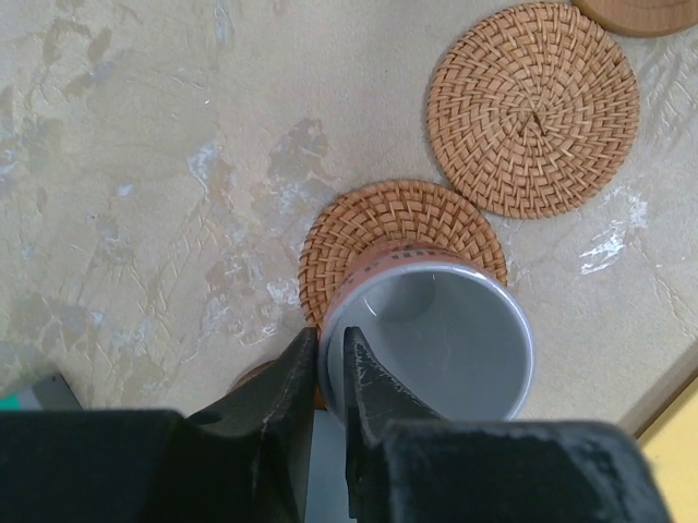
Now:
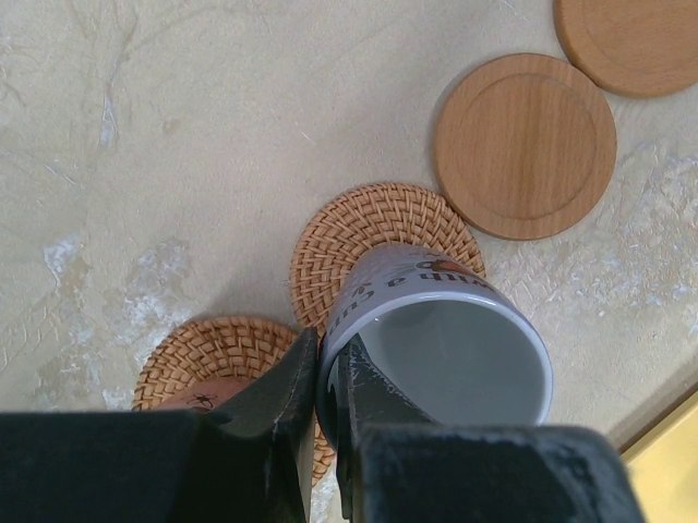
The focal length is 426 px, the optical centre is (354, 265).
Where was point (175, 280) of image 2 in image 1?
[314, 161]
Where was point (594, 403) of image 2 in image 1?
out of view
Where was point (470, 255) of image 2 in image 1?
[614, 64]
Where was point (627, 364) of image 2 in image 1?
out of view
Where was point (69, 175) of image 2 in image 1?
[195, 81]
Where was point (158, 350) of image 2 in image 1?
[313, 231]
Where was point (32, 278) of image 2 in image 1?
[182, 190]
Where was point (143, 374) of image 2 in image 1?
[303, 257]
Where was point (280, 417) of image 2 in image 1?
on the gripper
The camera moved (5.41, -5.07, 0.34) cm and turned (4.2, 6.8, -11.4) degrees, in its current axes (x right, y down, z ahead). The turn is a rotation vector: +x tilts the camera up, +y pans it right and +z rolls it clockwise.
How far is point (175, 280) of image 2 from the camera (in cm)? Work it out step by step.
Match in image 1: (314, 161)
Lens distortion: small
Without the rotation = (314, 161) rotated by (-4.2, -6.8, 11.4) degrees = (282, 181)
Disparity in x = 282 - 175 = 107 px
Pixels from centre = 282 - 354 = -72 px
Depth = (focal length · move right - pixels from centre · move ahead) / disparity = (426 · 5.41 - (-72) · 0.34) / 107 = (2304.66 - (-24.48)) / 107 = 2329.14 / 107 = 21.8 cm
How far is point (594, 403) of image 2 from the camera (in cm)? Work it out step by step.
Match in image 1: out of view, so can't triangulate
Depth ≈ 22.3 cm
